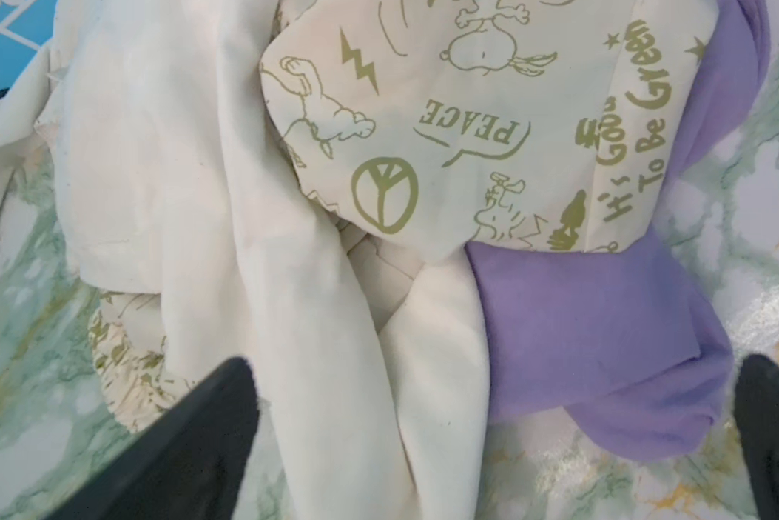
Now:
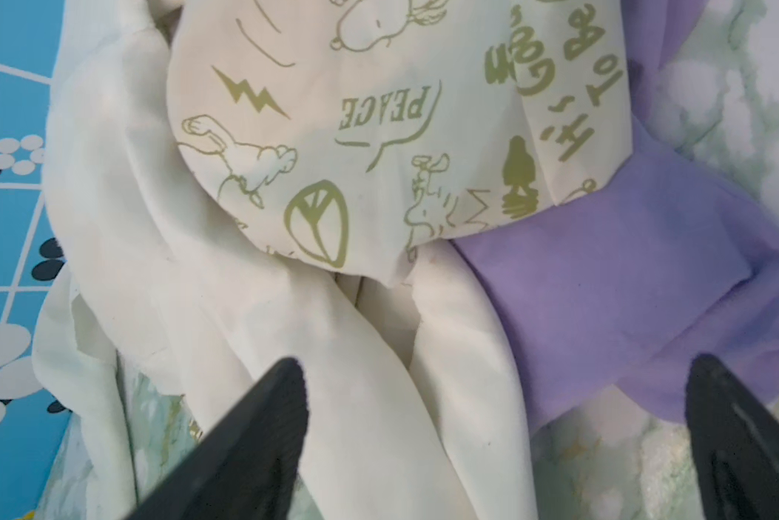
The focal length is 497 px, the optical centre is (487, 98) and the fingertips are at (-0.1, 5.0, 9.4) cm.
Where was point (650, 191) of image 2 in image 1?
[648, 268]
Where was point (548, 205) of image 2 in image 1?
[578, 249]
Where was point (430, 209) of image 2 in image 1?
[499, 217]
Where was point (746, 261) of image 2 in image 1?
[699, 345]
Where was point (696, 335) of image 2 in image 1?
[651, 386]
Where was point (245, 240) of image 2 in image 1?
[294, 178]
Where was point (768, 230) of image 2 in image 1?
[716, 329]
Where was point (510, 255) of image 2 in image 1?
[518, 276]
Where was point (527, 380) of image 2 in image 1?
[495, 381]
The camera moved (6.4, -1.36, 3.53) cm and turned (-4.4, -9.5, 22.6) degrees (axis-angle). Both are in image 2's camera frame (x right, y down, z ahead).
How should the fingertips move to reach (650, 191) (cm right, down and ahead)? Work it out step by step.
In image 1: (648, 268)
Lens distortion: small
Corrected for the turn = (648, 268) rotated by (4.4, 9.5, -22.6) degrees = (790, 144)
Shift in x = 790 - 650 = 140 px
Pixels from centre = 790 - 487 = 303 px
Depth = (focal length * move right - pixels from centre * move ahead) / shift = (497 * 6.4 - 303 * 3.53) / 140 = (3180.8 - 1069.59) / 140 = 2111.21 / 140 = 15.1 cm
Right of the camera = (x - centre x) * depth / focal length = (650 - 487) * 15.1 / 497 = 5.0 cm
Down from the camera = (y - centre y) * depth / focal length = (191 - 98) * 15.1 / 497 = 2.8 cm
From the fingertips = (right, down, depth) - fingertips = (5.0, 2.8, 15.1) - (-0.1, 5.0, 9.4) = (5.1, -2.2, 5.7) cm
Would closing now pinch that exact spot? no
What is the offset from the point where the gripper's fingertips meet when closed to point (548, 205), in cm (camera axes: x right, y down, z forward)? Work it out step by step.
In image 1: (578, 249)
Lens distortion: small
Corrected for the turn = (578, 249) rotated by (4.4, 9.5, -22.6) degrees = (709, 152)
Shift in x = 709 - 548 = 161 px
Pixels from centre = 709 - 487 = 222 px
Depth = (focal length * move right - pixels from centre * move ahead) / shift = (497 * 6.4 - 222 * 3.53) / 161 = (3180.8 - 783.66) / 161 = 2397.14 / 161 = 14.9 cm
Right of the camera ~ 1.8 cm
Down from the camera ~ 3.0 cm
From the fingertips = (right, down, depth) - fingertips = (1.8, 3.0, 14.9) - (-0.1, 5.0, 9.4) = (1.9, -2.0, 5.5) cm
Would closing now pinch that exact spot? no
